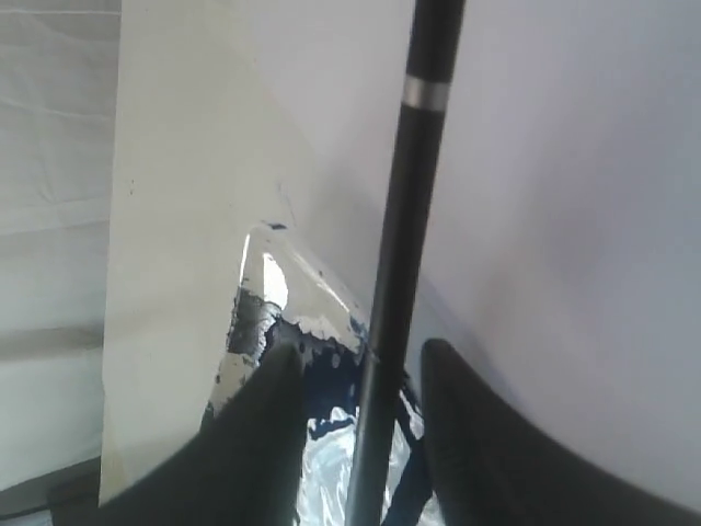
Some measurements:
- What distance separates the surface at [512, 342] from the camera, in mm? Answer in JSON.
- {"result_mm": 148}
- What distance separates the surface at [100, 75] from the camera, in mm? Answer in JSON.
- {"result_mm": 651}
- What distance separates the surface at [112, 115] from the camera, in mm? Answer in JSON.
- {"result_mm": 709}
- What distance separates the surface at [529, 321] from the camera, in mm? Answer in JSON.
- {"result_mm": 142}
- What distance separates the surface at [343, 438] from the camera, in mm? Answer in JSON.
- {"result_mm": 229}
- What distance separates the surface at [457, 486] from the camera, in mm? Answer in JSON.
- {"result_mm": 82}
